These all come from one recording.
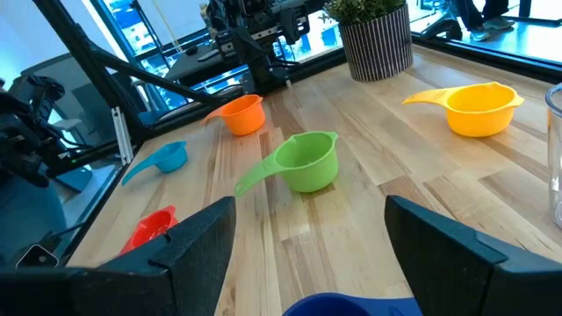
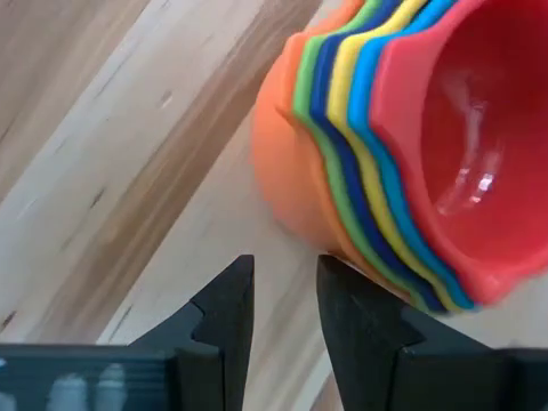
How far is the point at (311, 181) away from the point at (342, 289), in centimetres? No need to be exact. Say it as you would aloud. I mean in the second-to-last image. thirteen centimetres
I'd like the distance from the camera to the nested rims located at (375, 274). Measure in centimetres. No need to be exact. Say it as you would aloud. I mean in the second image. nine centimetres
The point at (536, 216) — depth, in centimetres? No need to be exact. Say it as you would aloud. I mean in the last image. ten centimetres
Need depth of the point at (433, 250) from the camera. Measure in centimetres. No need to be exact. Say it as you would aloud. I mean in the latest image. eight centimetres
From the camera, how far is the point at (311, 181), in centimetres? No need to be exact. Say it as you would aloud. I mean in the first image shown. thirty-four centimetres
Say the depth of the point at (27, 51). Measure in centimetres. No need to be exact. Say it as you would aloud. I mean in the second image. ten centimetres
